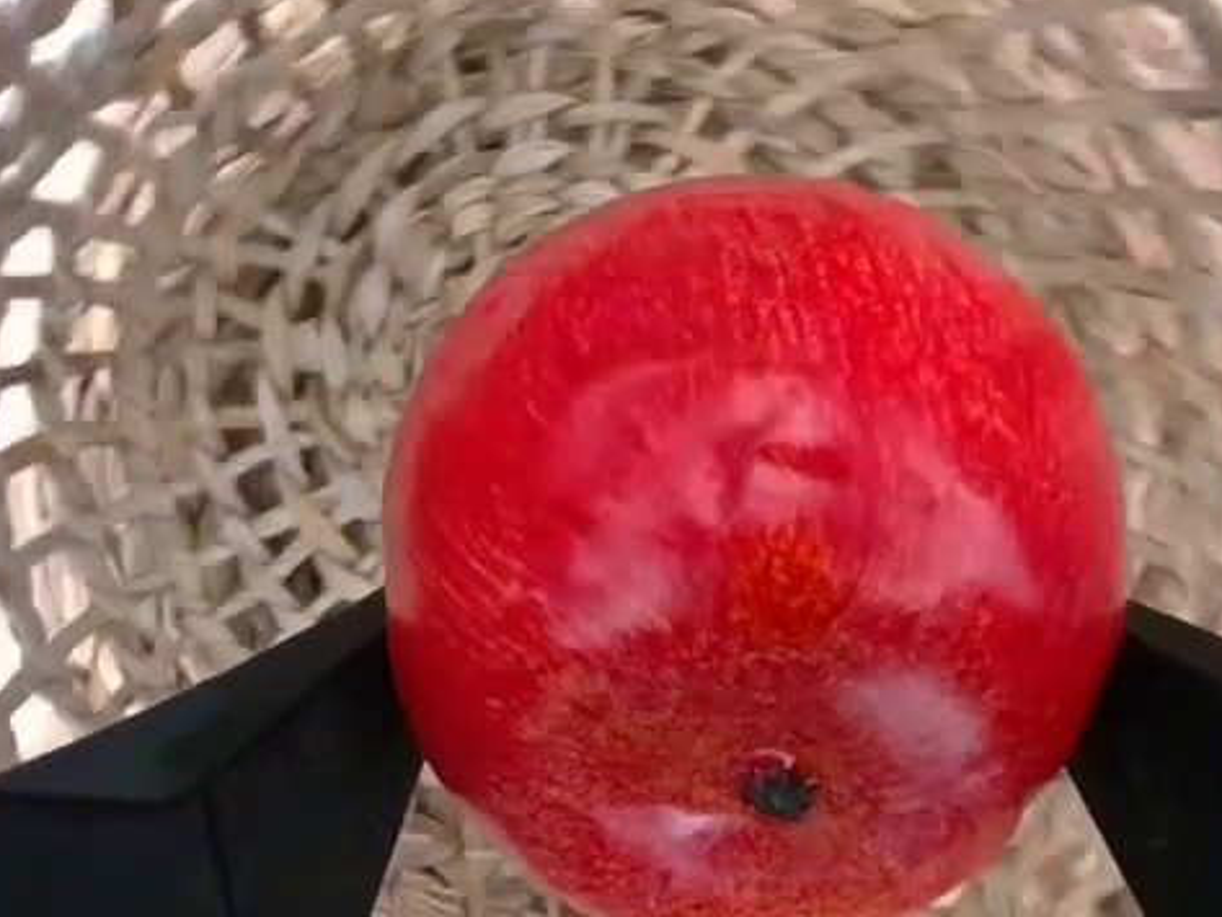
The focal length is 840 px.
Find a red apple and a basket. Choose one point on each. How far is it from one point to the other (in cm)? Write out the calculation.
Red apple: at (755, 533), depth ≈ 6.7 cm
Basket: at (197, 184), depth ≈ 21.9 cm
Difference across the image ≈ 15.3 cm
Depth difference = 21.9 − 6.7 = 15.2 cm
Total distance = √(difference across the image² + depth difference²) = √(15.3² + 15.2²) = 21.6 cm
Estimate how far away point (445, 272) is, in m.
0.22
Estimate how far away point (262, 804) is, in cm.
6.4
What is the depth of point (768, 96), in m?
0.22
